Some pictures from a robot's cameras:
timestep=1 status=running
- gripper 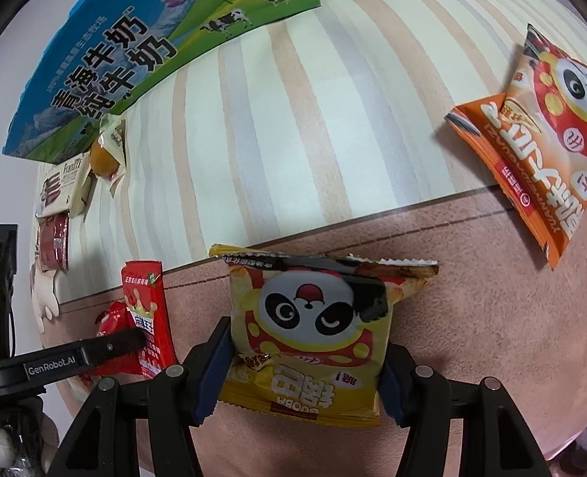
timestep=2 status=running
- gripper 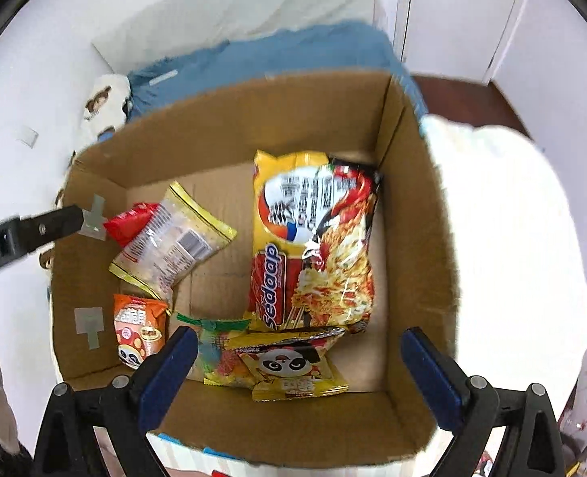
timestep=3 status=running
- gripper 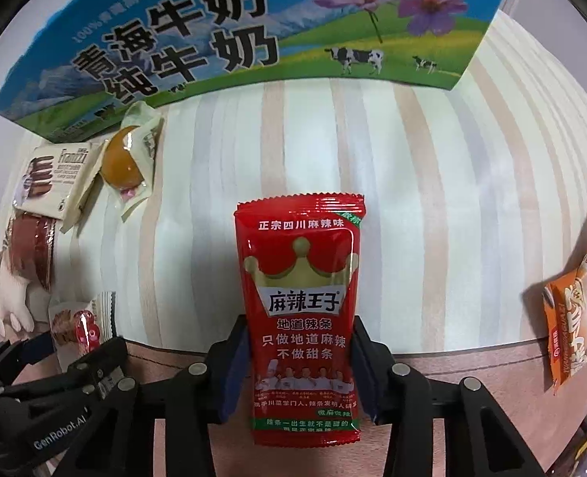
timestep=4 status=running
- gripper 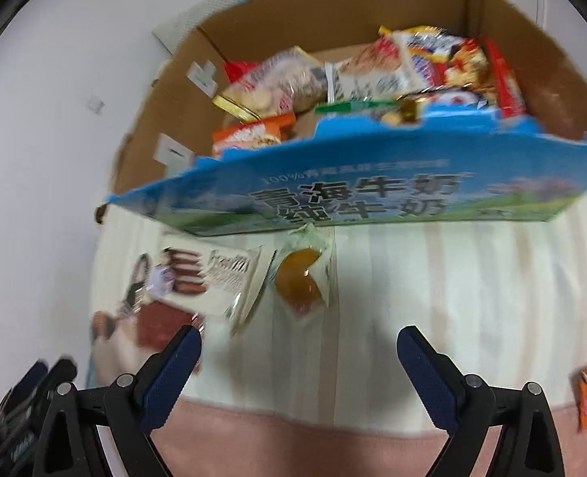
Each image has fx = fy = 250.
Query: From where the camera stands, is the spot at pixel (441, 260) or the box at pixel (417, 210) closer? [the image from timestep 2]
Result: spot at pixel (441, 260)
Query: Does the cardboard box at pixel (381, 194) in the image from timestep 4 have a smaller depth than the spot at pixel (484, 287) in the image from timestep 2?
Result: yep
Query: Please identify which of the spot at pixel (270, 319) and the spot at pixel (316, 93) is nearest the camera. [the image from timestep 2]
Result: spot at pixel (316, 93)
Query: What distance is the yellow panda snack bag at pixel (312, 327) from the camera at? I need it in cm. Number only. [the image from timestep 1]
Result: 8.1
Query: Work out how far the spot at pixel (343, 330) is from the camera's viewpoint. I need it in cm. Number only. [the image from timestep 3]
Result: 10.1
